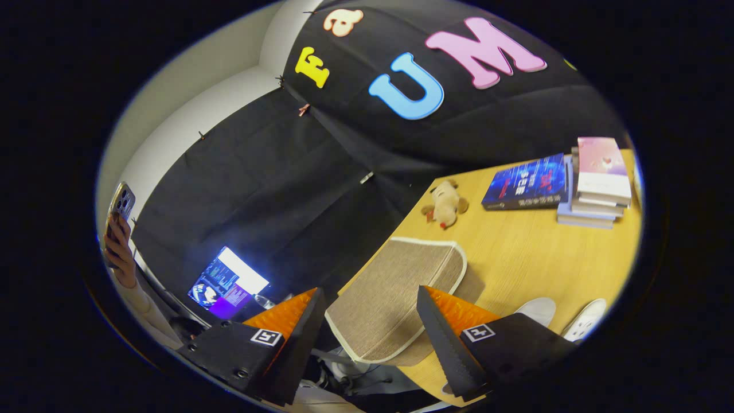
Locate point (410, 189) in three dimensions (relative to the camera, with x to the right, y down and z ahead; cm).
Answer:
(25.4, -18.7, 122.1)

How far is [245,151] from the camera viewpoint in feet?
3.289

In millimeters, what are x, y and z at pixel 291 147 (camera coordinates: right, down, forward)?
(-548, -520, 1117)

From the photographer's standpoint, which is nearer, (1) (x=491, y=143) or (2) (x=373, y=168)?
(1) (x=491, y=143)

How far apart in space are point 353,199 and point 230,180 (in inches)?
33.30

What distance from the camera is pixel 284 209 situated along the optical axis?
1.062 metres

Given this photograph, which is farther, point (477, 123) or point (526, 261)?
point (477, 123)

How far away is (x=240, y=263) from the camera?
79.8 centimetres

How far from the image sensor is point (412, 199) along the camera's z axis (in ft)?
4.031

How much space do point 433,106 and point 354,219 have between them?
0.871 meters

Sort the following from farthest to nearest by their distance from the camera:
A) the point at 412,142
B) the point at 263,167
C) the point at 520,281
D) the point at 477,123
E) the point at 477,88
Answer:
the point at 263,167 > the point at 412,142 > the point at 477,123 > the point at 477,88 > the point at 520,281

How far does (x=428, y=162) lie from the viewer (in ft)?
3.229

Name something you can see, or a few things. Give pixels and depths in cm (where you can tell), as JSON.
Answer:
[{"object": "lit laptop screen", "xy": [228, 282], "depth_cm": 74.1}, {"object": "blue book", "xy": [524, 182], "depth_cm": 37.7}, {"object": "small plush toy", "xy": [446, 203], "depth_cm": 60.5}, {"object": "phone", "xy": [120, 209]}, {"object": "tan woven storage box", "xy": [395, 280]}, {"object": "wooden table", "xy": [533, 258]}]

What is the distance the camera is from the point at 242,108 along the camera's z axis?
1.001m

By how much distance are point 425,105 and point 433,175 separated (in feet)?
1.614

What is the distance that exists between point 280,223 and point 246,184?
0.370 meters

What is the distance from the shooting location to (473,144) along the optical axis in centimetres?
66.6

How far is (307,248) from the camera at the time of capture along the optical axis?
107.8 cm
